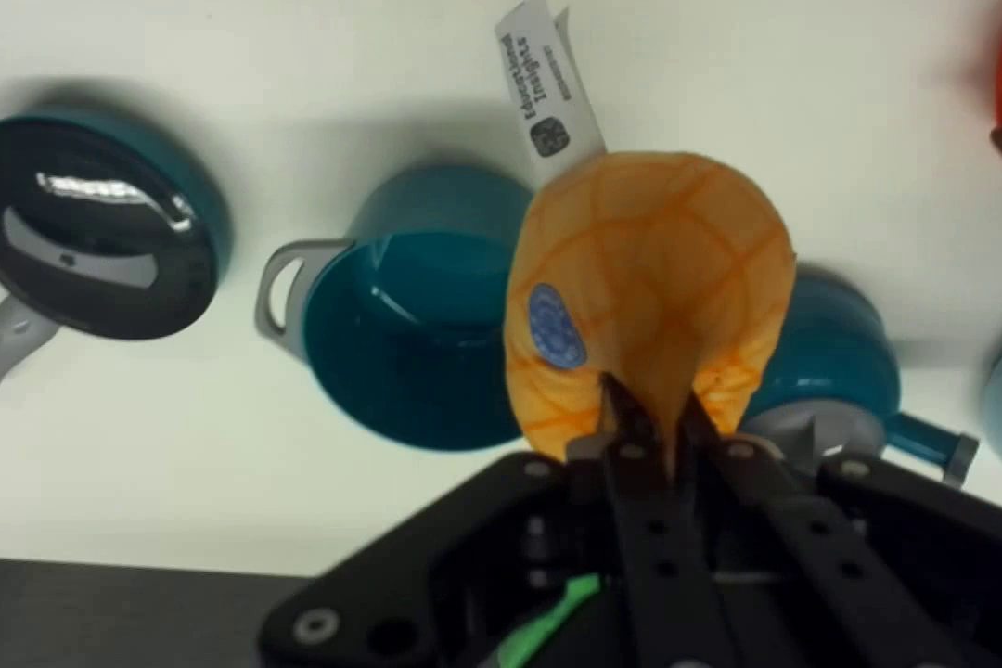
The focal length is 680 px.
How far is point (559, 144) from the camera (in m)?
0.185
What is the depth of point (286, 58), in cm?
28.6
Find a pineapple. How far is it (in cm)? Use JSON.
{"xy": [656, 224], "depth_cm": 15.2}
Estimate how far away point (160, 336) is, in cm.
33.8
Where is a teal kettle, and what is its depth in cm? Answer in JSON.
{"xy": [831, 342], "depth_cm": 31.1}
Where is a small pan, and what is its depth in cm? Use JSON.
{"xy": [89, 224], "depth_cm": 29.5}
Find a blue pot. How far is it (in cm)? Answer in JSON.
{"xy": [413, 342], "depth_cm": 35.3}
